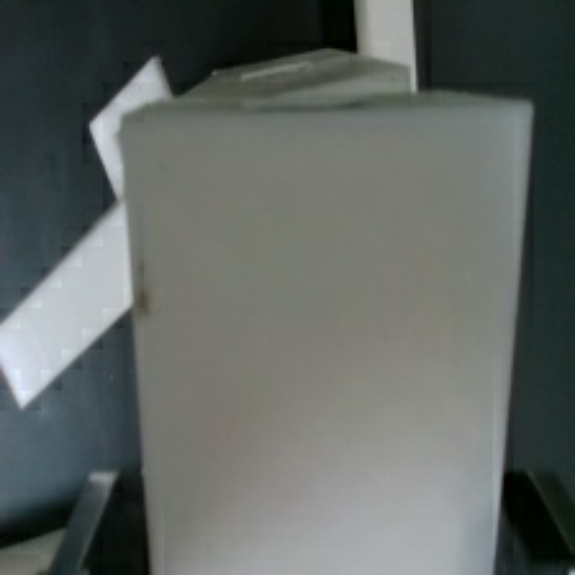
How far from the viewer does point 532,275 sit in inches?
9.67

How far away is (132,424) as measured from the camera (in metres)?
0.249

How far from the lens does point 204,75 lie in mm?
215

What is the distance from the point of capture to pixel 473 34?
218 millimetres

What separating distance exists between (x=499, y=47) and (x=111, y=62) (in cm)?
20.6

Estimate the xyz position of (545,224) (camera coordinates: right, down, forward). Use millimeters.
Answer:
(150, -19, 240)

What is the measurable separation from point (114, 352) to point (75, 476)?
5.4cm

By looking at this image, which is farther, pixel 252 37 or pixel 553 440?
pixel 553 440

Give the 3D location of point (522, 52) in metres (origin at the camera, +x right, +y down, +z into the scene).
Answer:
(0.126, -0.071, 0.222)

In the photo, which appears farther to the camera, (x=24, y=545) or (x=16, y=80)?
(x=24, y=545)

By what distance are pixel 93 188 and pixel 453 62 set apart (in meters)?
0.199

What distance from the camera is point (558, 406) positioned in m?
0.263

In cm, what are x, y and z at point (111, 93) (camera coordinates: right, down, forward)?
(-9.5, -5.6, 21.4)

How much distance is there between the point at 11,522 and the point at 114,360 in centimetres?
9.3

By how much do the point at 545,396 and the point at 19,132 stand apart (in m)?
0.322

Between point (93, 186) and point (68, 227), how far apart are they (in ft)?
0.067

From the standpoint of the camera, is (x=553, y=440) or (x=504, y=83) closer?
(x=504, y=83)

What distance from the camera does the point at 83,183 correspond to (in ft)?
0.725

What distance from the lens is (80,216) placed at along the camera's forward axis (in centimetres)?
22.4

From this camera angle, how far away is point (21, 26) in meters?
0.205

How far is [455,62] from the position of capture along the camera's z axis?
0.723 feet
